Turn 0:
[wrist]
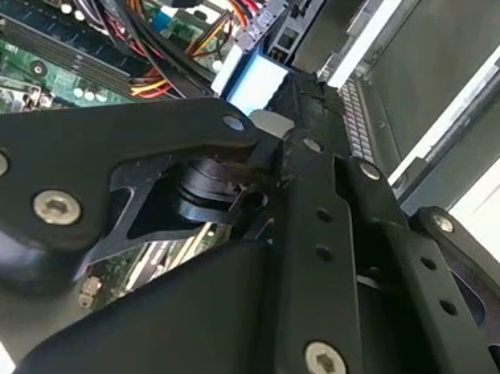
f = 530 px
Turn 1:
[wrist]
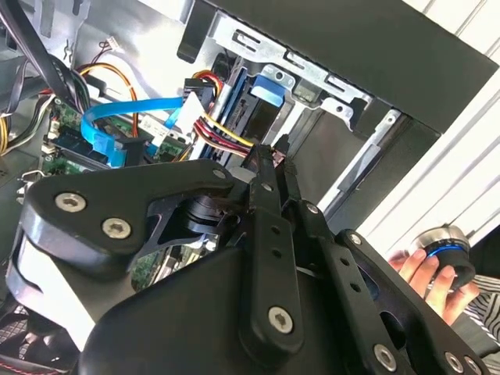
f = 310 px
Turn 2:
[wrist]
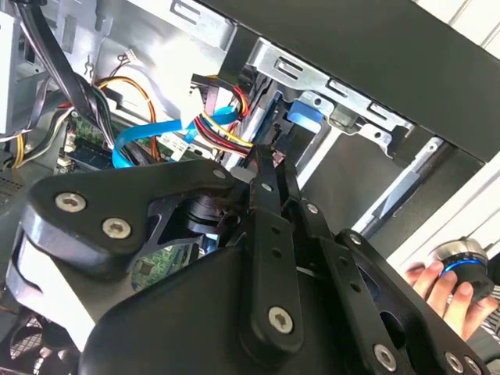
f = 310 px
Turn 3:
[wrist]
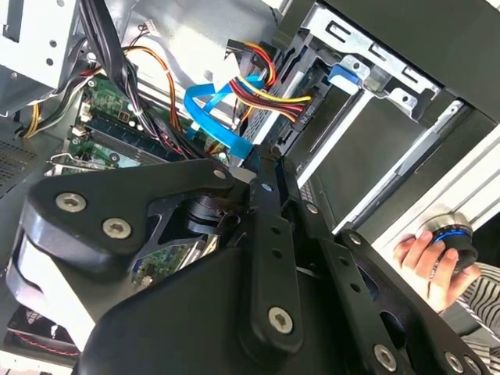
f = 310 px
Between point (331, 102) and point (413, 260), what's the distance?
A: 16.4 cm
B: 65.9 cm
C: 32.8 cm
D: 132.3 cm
C: 32.8 cm
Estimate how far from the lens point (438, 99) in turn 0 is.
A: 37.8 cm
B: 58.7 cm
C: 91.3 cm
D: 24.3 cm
D: 24.3 cm
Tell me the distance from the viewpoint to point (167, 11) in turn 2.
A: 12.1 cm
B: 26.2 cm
A: 12.1 cm
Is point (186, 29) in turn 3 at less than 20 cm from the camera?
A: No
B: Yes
A: No
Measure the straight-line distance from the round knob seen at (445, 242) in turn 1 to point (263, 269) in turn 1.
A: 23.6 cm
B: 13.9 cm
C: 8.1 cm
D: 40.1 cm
D: 40.1 cm
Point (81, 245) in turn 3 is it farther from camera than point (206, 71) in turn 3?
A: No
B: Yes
A: No
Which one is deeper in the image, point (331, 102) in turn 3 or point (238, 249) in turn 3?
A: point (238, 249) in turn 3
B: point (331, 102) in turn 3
B: point (331, 102) in turn 3
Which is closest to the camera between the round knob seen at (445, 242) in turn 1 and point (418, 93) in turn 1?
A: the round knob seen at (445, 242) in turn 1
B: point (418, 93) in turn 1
B: point (418, 93) in turn 1
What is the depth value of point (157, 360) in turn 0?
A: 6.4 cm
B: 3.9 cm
A: 6.4 cm
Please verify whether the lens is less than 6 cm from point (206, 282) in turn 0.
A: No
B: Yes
A: No
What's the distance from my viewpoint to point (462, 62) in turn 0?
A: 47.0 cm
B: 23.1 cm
B: 23.1 cm
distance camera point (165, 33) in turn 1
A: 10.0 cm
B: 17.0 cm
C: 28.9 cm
C: 28.9 cm
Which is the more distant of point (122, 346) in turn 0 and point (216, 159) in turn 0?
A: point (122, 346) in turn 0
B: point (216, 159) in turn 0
B: point (216, 159) in turn 0
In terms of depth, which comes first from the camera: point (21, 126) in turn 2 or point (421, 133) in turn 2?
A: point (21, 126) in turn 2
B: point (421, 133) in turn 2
B: point (421, 133) in turn 2
